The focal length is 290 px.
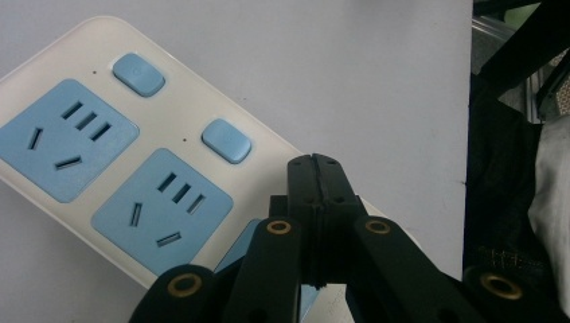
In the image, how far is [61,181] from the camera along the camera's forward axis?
9.5cm

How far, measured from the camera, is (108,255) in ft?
0.30

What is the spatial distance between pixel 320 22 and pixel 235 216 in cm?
13.2

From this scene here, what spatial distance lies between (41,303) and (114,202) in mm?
55

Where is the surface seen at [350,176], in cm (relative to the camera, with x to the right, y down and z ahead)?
(3.3, 0.8, 15.1)

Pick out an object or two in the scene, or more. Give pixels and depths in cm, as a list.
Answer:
- white power strip [202, 182]: 10.4 cm

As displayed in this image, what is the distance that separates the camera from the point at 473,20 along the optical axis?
1.19m

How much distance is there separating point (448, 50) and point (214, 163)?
17.4 cm

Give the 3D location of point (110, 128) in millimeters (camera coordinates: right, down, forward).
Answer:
(-62, -12, 103)

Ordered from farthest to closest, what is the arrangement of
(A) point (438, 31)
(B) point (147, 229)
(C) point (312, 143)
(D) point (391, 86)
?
(A) point (438, 31)
(D) point (391, 86)
(C) point (312, 143)
(B) point (147, 229)

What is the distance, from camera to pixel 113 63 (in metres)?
0.11

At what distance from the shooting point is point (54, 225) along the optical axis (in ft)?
0.38

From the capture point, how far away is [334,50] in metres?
0.17

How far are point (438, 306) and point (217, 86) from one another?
0.13m

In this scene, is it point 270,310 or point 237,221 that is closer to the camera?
point 270,310

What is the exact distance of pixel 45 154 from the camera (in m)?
0.10

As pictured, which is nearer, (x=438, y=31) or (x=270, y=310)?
(x=270, y=310)

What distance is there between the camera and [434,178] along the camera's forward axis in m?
0.16
